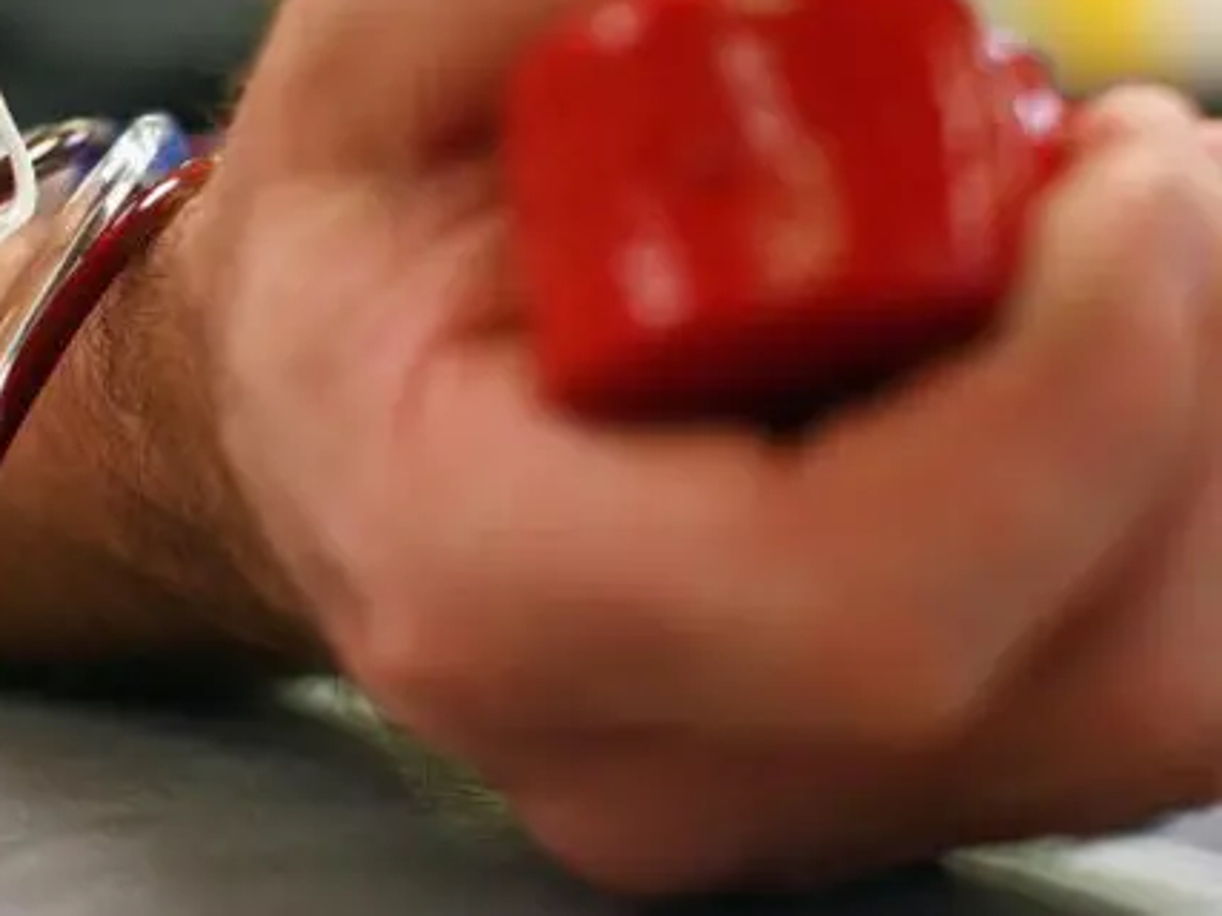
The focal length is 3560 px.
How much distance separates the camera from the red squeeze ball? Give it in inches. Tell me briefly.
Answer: It's roughly 14.1 inches from the lens.
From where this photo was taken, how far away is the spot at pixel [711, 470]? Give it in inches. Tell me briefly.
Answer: Roughly 14.3 inches from the viewpoint.
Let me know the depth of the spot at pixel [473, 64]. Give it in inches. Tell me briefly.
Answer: The depth is 16.0 inches.
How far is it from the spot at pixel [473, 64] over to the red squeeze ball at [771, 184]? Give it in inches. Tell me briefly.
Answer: approx 2.3 inches
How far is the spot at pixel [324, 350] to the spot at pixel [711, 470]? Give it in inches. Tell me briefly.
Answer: It comes to 2.3 inches.
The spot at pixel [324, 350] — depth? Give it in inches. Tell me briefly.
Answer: Somewhere near 16.0 inches.
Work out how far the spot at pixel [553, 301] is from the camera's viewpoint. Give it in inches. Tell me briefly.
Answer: 14.7 inches, roughly.
